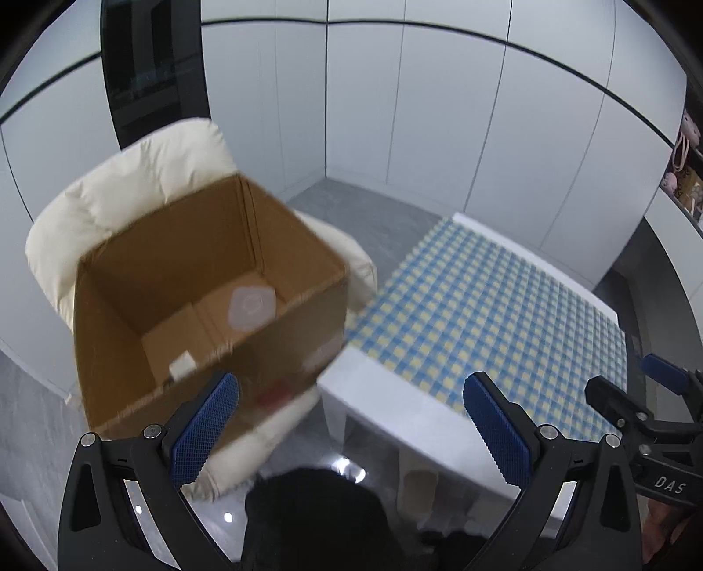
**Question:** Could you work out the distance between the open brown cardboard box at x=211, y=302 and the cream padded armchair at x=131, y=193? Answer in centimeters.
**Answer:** The distance is about 29.6 cm.

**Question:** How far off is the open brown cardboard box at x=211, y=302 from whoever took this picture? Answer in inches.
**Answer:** About 18.5 in from the camera.

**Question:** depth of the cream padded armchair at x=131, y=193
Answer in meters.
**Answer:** About 0.383 m from the camera.

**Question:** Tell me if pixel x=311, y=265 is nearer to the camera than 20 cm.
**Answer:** nope

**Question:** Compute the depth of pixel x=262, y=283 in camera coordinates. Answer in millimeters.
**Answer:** Pixel x=262, y=283 sits about 511 mm away.

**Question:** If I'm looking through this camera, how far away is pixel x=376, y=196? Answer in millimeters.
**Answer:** That's 1534 mm.

